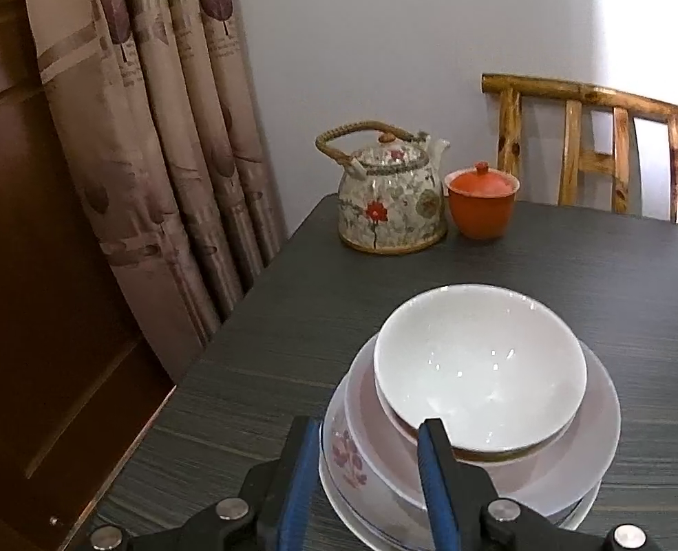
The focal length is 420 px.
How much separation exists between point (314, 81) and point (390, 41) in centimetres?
18.0

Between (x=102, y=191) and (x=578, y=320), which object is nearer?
(x=578, y=320)

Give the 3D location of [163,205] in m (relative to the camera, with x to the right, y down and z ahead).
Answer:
(-0.321, -0.133, 0.723)

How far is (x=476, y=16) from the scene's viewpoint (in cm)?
61.4

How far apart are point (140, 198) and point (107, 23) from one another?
0.323 meters

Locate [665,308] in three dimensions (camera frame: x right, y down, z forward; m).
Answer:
(0.343, 0.026, 0.347)

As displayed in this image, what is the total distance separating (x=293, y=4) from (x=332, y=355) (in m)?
0.717

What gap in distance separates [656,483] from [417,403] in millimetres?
198

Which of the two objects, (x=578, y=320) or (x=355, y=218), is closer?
(x=578, y=320)

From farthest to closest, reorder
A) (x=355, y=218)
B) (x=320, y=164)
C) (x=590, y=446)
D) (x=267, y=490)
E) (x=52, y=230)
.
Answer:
(x=320, y=164) → (x=52, y=230) → (x=355, y=218) → (x=590, y=446) → (x=267, y=490)

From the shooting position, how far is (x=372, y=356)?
232 millimetres

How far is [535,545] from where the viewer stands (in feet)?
0.190

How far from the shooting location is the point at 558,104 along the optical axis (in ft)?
2.089

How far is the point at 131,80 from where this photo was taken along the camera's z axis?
59.9cm

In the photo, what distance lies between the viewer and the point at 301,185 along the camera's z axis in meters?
0.955

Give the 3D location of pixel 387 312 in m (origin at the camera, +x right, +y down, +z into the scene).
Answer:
(0.047, 0.035, 0.402)

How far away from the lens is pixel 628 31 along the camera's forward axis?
506 millimetres

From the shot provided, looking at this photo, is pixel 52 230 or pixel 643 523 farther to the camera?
pixel 52 230

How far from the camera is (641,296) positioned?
36.9 centimetres

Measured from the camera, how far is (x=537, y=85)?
2.005 feet

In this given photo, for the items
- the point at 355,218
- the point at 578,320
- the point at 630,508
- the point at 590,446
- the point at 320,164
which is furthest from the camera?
the point at 320,164

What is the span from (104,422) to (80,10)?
0.839 metres

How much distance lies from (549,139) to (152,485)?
2.595ft
